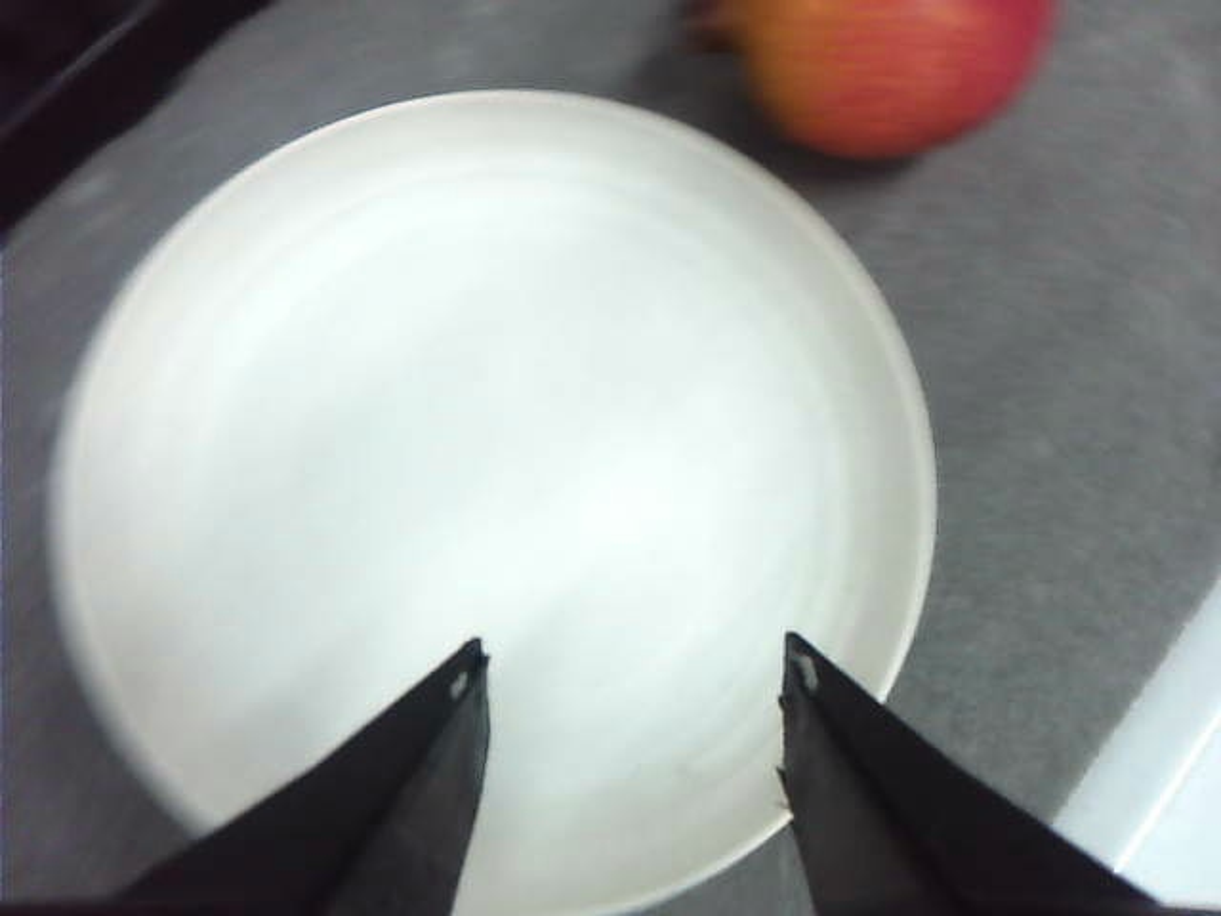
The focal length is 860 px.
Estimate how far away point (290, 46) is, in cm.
26.7
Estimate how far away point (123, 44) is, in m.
0.243
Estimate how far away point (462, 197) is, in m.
0.242
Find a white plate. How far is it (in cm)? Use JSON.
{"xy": [506, 367], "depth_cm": 23.6}
